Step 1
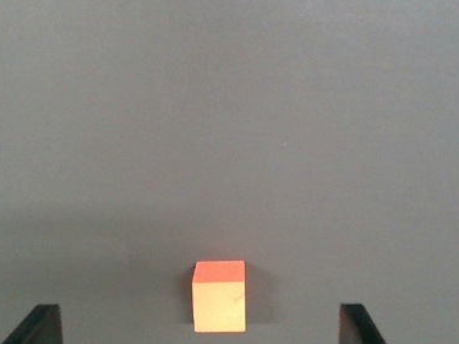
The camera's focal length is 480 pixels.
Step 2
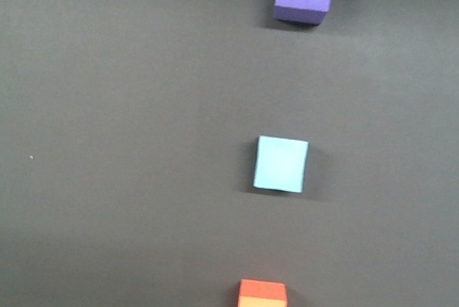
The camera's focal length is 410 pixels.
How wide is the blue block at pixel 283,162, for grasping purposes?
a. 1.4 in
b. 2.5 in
b. 2.5 in
